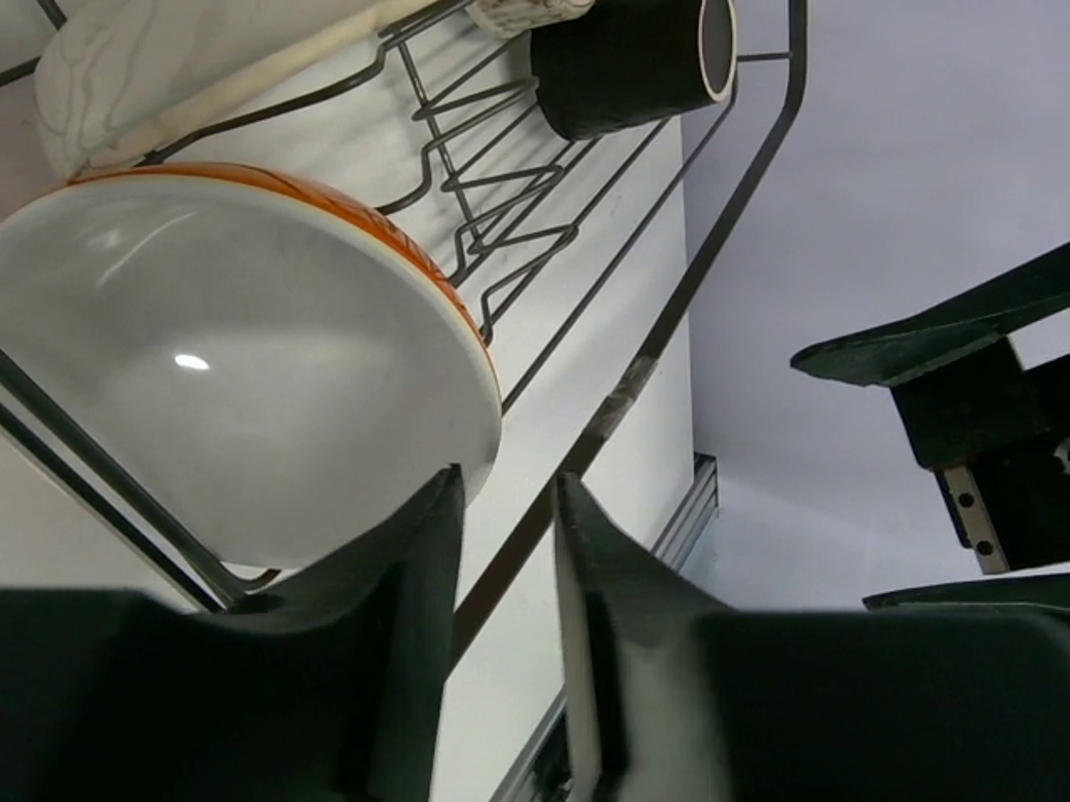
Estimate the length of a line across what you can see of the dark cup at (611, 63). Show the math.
Real span ≈ 9.2 cm
Edge pixels: (538, 83), (734, 31)
Apparent span = √((734 − 538)² + (83 − 31)²) = 203 px
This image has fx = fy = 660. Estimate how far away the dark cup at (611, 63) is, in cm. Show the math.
Distance from the camera = focal length × real span ÷ apparent span = 660 × 9.2 ÷ 203 = 29.9 cm
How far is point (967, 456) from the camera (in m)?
0.27
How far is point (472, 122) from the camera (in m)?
0.30
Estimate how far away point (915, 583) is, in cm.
68.4
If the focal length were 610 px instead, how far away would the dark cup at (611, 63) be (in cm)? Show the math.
Distance from the camera = focal length × real span ÷ apparent span = 610 × 9.2 ÷ 203 = 27.6 cm
